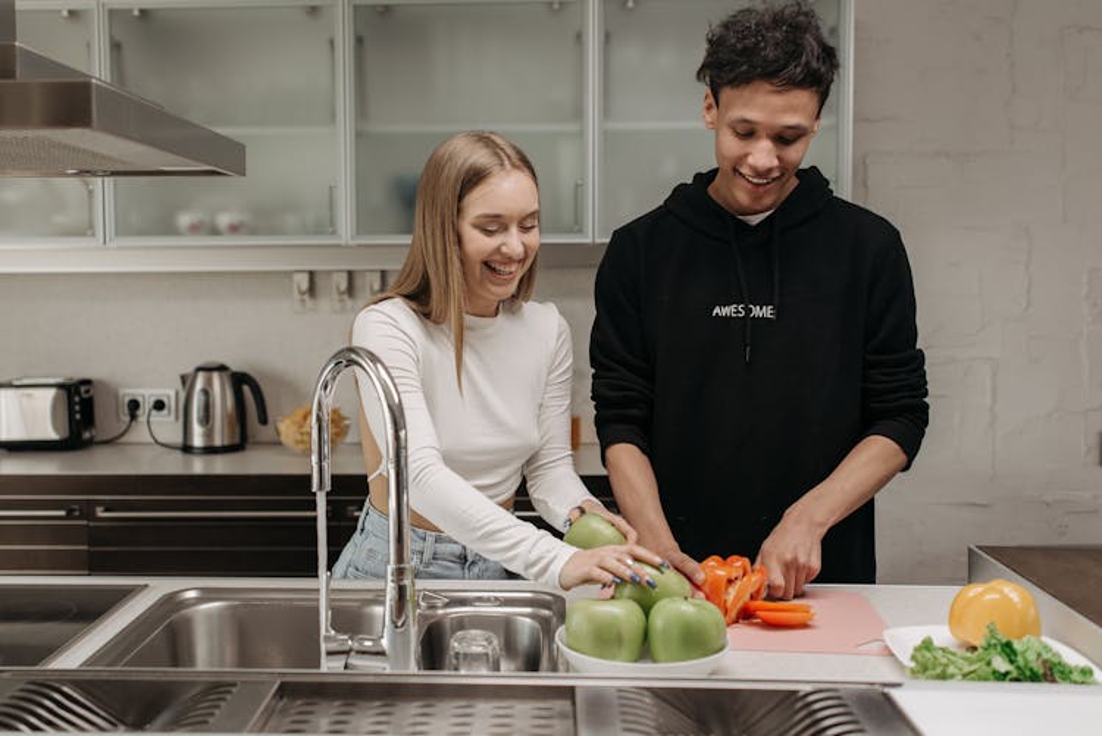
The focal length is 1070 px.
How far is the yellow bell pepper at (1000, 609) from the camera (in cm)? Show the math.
Endpoints: (947, 615), (1040, 615)
Real size: about 11.2 cm
Size in pixels = 1040 - 947 = 93 px
Distance = focal length * real size / size in pixels = 1070 * 11.2 / 93 = 128.9 cm
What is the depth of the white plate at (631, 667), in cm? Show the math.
Endpoints: (555, 645), (721, 665)
Real size: about 18.9 cm
Size in pixels = sqrt((721 - 555)^2 + (665 - 645)^2) = 167 px
Distance = focal length * real size / size in pixels = 1070 * 18.9 / 167 = 121.1 cm
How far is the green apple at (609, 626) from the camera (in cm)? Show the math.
Endpoints: (562, 630), (646, 630)
Real size: about 9.6 cm
Size in pixels = 646 - 562 = 84 px
Distance = focal length * real size / size in pixels = 1070 * 9.6 / 84 = 122.3 cm
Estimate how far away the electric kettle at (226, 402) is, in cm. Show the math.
Endpoints: (224, 364), (224, 452)
Real size: about 26.6 cm
Size in pixels = 452 - 364 = 88 px
Distance = focal length * real size / size in pixels = 1070 * 26.6 / 88 = 323.4 cm
